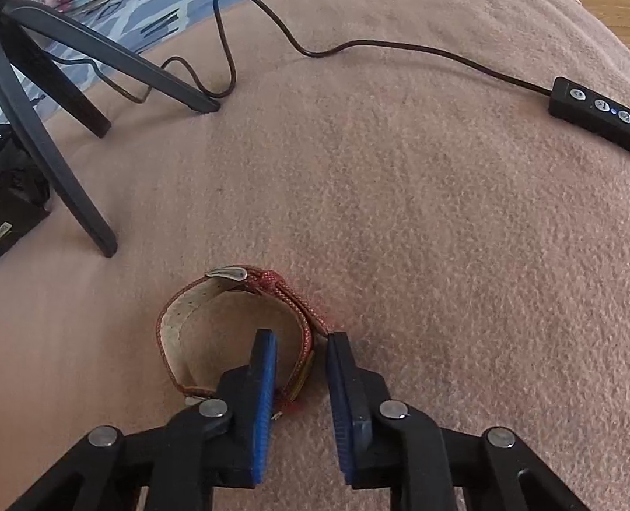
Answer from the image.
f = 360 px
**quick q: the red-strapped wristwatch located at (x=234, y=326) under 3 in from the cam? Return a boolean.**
False

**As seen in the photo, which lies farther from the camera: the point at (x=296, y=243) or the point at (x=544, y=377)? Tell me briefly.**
It's the point at (x=296, y=243).

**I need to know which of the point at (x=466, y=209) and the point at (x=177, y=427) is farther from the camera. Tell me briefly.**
The point at (x=466, y=209), by depth.

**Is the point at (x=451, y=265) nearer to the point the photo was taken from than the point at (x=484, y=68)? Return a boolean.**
True

